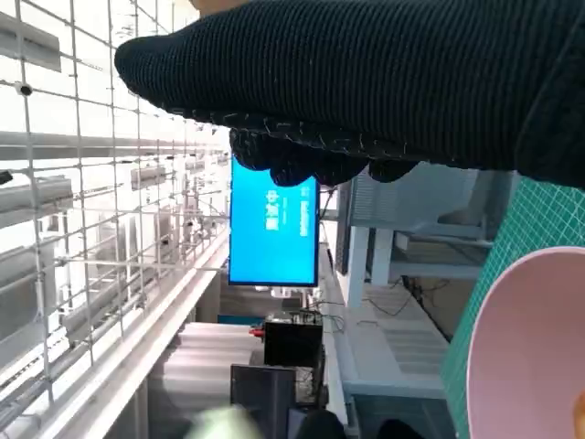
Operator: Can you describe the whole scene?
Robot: The view is turned sideways and shows a bright indoor workspace with a white grid overhead and a lit blue screen in the background. A large black ribbed shape like a gloved hand reaches across the top of the picture. Part of a pink bowl-like object and a green surface with a grid pattern are at the right.
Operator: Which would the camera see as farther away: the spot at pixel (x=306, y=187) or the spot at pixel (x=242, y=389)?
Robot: the spot at pixel (x=242, y=389)
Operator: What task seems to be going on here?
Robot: It may be handling the pink bowl-like object on the green surface, but the photo doesn't show clearly what is being done.
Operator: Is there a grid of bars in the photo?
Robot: Yes, a pale grid of bars runs along the left side of the photo.
